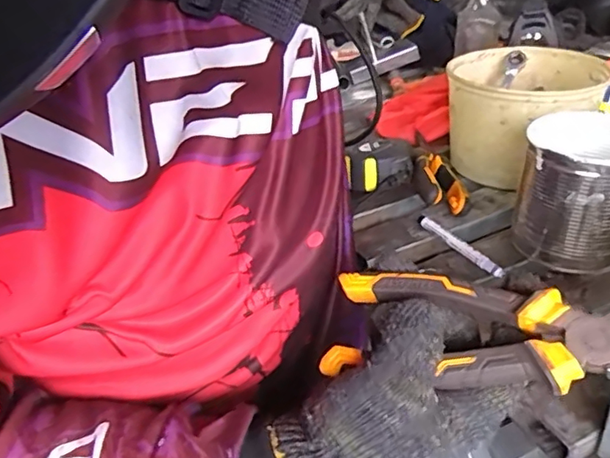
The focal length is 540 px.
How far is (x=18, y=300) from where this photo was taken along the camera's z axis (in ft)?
0.79

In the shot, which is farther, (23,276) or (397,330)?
(397,330)

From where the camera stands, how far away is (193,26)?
219mm

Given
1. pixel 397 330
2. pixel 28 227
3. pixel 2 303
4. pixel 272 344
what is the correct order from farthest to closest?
pixel 272 344
pixel 397 330
pixel 2 303
pixel 28 227

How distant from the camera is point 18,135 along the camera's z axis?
0.19m

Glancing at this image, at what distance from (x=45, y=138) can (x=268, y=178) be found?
0.409ft

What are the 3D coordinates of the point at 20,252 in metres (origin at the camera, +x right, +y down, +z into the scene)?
(-0.119, 0.010, 0.221)

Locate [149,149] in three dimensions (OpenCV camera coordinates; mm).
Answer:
(-66, -34, 227)

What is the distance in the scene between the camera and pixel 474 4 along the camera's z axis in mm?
802

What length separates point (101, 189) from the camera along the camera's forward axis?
227 mm

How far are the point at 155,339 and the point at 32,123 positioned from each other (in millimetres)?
148

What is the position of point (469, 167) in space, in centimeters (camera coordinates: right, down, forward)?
(18.8, -7.0, 61.9)

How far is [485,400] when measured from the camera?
27.6 centimetres

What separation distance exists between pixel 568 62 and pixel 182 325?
21.93 inches

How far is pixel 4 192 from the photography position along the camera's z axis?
19.9 cm

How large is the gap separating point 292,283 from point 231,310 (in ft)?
0.16

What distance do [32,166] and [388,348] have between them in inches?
7.11

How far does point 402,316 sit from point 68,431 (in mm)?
196

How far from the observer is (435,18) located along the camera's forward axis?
102.0 cm

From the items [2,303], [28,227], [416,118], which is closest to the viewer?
[28,227]

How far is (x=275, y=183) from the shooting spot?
30.0 cm

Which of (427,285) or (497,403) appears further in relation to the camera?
(427,285)
